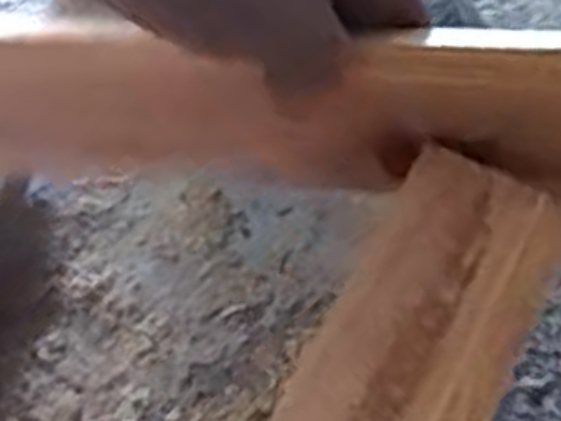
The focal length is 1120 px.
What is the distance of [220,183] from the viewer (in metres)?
0.537

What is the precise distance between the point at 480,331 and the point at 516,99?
0.278 feet

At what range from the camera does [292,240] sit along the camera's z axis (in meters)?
0.519

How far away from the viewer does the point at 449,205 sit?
0.387 metres

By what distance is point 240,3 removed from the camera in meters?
0.331

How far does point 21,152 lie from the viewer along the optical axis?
17.56 inches

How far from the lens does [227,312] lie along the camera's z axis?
500 mm

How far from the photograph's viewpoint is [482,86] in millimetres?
394

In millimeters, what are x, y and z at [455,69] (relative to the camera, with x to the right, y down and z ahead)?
(63, -50, 394)

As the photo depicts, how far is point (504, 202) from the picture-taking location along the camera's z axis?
1.271 feet

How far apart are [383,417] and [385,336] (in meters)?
0.027

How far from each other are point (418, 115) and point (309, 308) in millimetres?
130

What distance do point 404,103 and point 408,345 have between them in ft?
0.292

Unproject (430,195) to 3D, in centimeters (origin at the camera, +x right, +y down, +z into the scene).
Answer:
(5.3, -0.6, 39.2)

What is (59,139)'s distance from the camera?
437 millimetres

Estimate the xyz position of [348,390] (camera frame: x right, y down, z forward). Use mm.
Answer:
(22, 58, 365)
